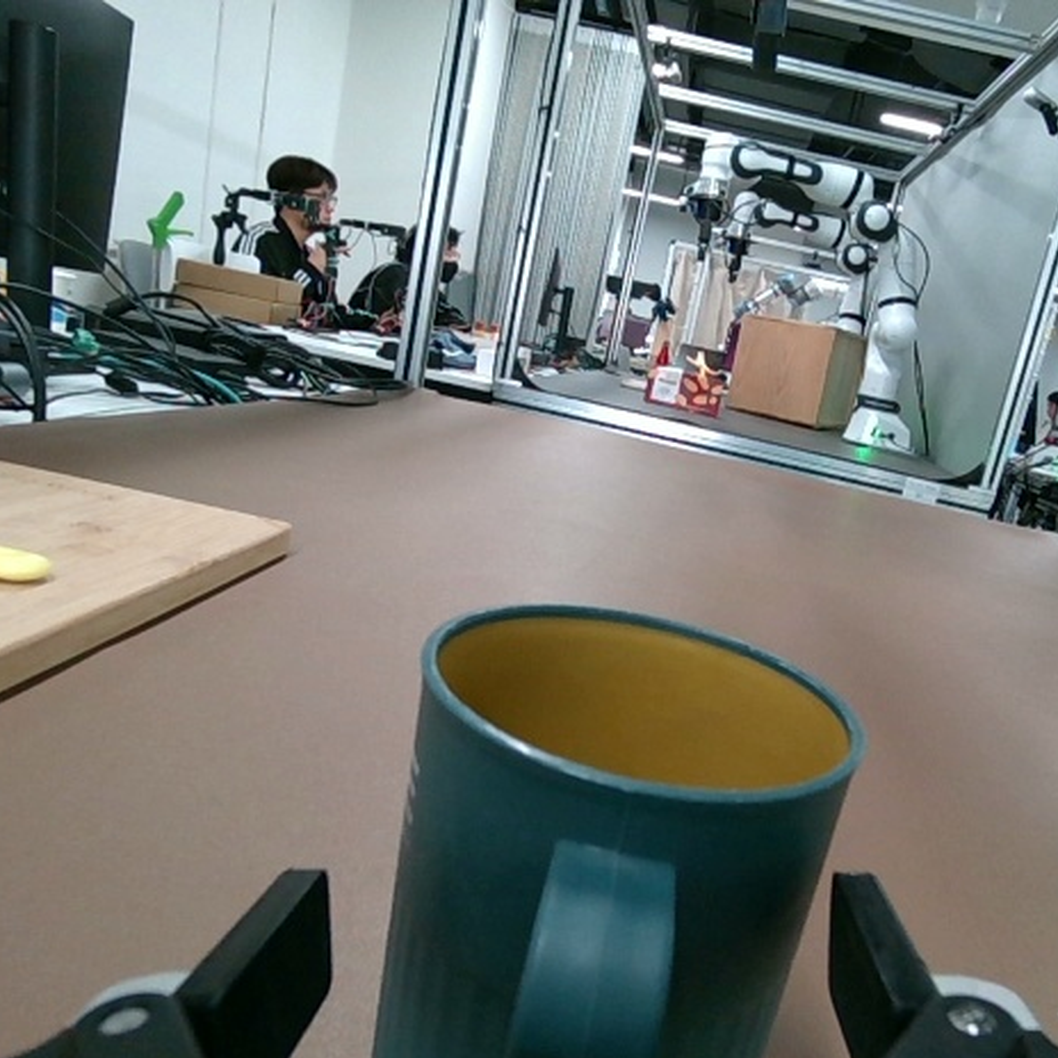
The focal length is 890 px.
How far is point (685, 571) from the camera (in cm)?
66.0
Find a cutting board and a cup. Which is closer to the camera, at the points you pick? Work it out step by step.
Cutting board: pixel (133, 552), depth ~ 39.2 cm
Cup: pixel (628, 785), depth ~ 11.6 cm
Comparison: 11.6 < 39.2
Answer: cup
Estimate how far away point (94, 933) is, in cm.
19.9
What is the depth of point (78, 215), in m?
1.026
